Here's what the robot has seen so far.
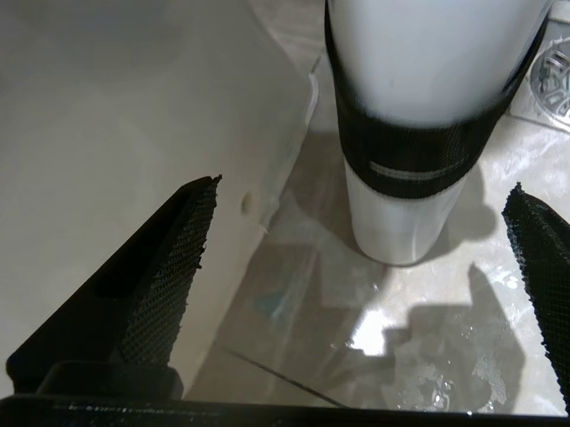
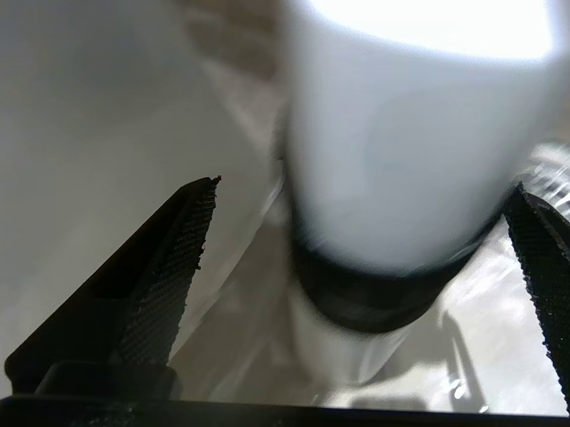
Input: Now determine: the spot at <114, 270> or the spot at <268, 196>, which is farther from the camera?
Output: spot at <268, 196>
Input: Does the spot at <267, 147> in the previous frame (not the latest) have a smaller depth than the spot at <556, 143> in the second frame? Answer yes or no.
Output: yes
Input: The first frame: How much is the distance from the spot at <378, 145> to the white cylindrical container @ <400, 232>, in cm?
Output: 7
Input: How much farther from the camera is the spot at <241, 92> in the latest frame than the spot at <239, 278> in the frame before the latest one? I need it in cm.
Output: 14
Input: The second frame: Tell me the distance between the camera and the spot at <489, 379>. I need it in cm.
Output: 23
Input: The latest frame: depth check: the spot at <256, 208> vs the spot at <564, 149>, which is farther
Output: spot at <564, 149>
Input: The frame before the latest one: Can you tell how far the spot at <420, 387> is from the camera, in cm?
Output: 23
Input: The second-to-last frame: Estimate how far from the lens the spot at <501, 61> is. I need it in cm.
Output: 9
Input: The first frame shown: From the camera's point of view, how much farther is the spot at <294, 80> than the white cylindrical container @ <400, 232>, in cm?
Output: 11
